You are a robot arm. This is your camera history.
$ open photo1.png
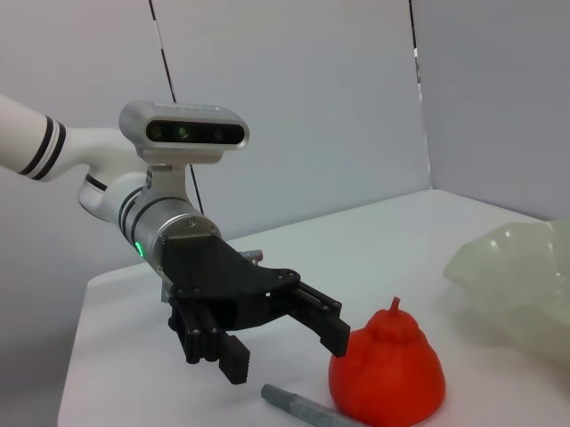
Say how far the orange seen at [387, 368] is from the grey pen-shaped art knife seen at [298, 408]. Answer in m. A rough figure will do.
approximately 0.08 m
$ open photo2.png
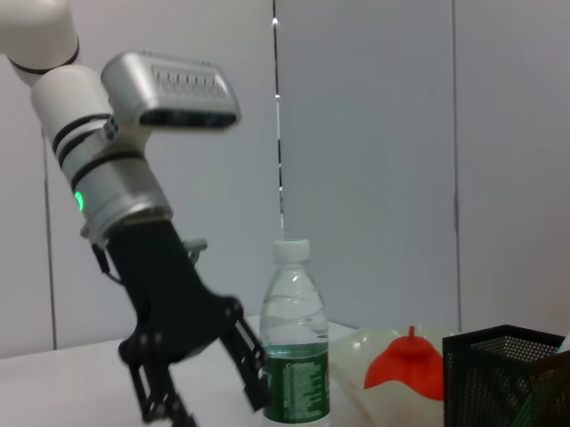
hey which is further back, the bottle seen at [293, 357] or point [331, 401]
point [331, 401]
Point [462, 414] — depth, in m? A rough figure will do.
approximately 0.37 m
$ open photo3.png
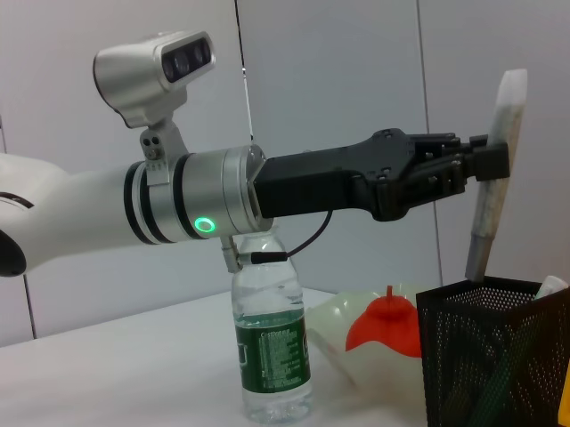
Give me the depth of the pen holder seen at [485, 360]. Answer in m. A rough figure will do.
approximately 0.33 m
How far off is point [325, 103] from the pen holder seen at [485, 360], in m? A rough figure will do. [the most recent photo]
approximately 0.53 m
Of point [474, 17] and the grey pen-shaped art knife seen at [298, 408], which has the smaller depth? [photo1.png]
the grey pen-shaped art knife seen at [298, 408]
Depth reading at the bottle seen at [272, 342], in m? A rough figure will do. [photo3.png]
approximately 0.43 m
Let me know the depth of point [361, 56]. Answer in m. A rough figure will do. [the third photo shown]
approximately 0.71 m
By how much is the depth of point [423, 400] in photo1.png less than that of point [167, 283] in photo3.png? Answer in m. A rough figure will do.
0.53 m
